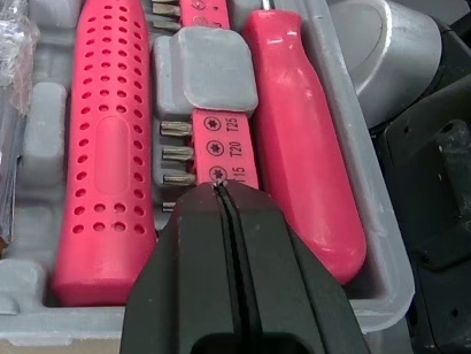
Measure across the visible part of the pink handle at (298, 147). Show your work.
Actual span ≈ 2.1 cm
Edge pixels: (259, 159), (335, 137)
Span in the image = √((335 − 259)² + (159 − 137)²) = 79 px
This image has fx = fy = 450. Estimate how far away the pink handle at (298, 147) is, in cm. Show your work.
Distance from the camera = focal length × actual span / span in the image = 450 × 2.1 / 79 = 12.0 cm
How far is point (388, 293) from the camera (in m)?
0.105
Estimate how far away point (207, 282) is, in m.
0.062
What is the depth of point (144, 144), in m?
0.113
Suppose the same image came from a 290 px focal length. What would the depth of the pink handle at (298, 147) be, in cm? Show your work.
Distance from the camera = focal length × actual span / span in the image = 290 × 2.1 / 79 = 7.7 cm
